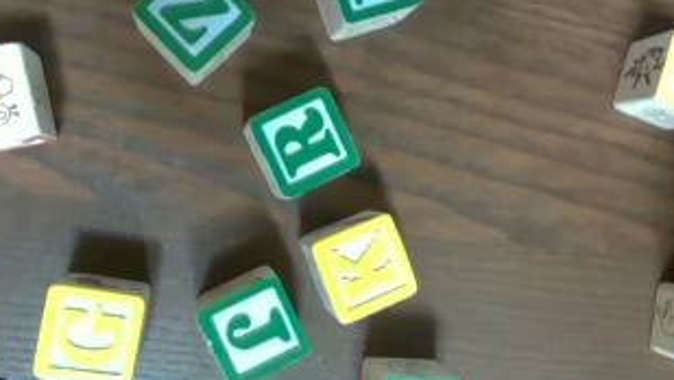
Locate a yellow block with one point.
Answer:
[92,333]

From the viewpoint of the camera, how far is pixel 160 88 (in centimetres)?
26.0

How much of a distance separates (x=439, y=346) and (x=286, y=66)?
0.409 ft

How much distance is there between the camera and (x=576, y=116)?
29.2 centimetres

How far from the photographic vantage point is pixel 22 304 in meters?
0.253

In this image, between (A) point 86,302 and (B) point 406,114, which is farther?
(B) point 406,114

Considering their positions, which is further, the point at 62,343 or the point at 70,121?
the point at 70,121

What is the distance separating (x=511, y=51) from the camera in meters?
0.286

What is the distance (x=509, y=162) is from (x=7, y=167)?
0.620ft

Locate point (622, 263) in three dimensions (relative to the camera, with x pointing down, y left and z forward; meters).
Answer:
(0.031, -0.121, 0.296)

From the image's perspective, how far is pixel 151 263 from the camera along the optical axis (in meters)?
0.261

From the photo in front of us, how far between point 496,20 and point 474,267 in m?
0.100

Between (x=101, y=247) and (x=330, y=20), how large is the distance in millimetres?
117

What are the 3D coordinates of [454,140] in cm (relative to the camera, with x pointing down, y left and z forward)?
(-2.0, -4.7, 28.2)

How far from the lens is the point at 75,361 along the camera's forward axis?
0.744ft

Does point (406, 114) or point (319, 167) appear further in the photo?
point (406, 114)

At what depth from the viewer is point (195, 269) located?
0.865 ft

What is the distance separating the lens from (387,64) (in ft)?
0.907
